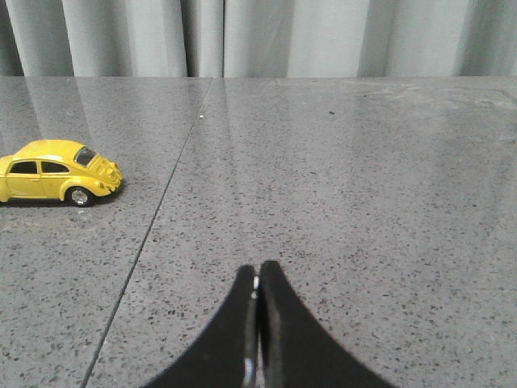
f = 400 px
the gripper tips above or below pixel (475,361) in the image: above
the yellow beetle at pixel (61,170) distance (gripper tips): 0.231 m
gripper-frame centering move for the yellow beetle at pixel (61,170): 0.146 m to the left and 0.022 m down
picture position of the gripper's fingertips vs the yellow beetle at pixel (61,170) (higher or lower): lower
